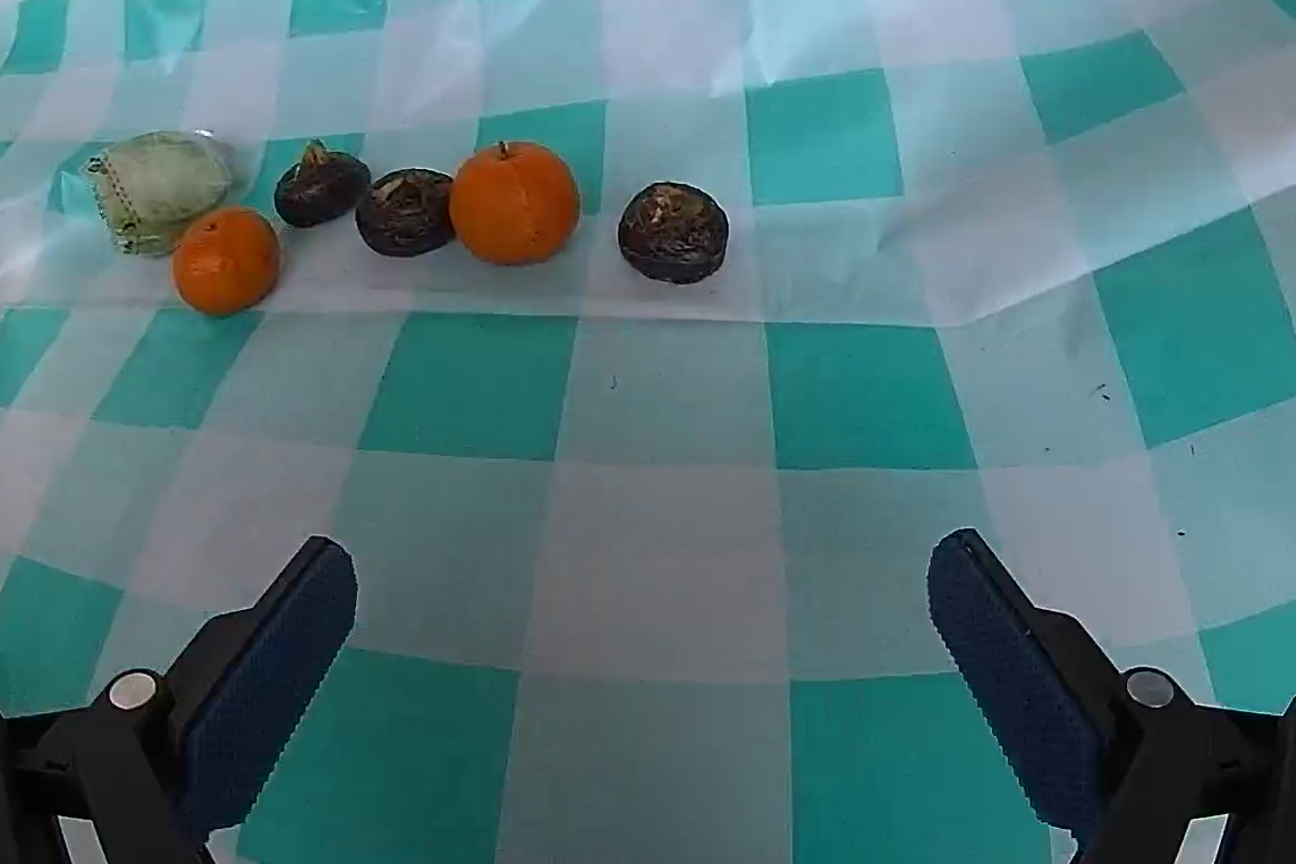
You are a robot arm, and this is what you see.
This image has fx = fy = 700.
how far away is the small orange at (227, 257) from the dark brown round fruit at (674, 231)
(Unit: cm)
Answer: Roughly 15.2 cm in a straight line.
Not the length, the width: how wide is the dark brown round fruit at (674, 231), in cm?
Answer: It measures about 3.5 cm.
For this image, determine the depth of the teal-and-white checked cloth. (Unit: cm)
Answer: Its depth is about 16.7 cm.
